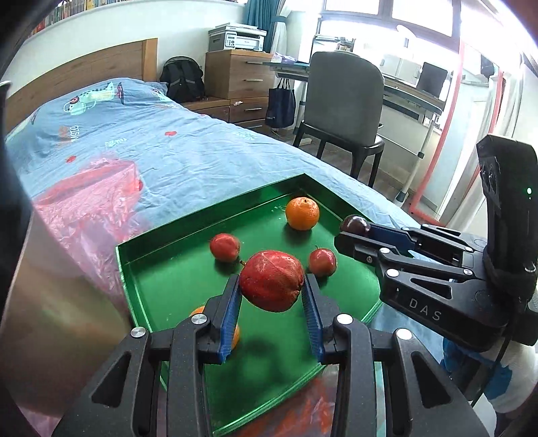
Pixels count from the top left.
Find the big red apple in the image. Is the green tray at x=135, y=266 to the right or left of it?
(A) right
(B) left
Answer: (B)
Against the big red apple, is the green tray at x=135, y=266 farther from or nearer to the camera? Select farther or closer.
(A) farther
(B) closer
Answer: (A)
Is the big red apple too wide to be grasped by fingers that can open only to 0.7 inches?
(A) Yes
(B) No
Answer: (A)
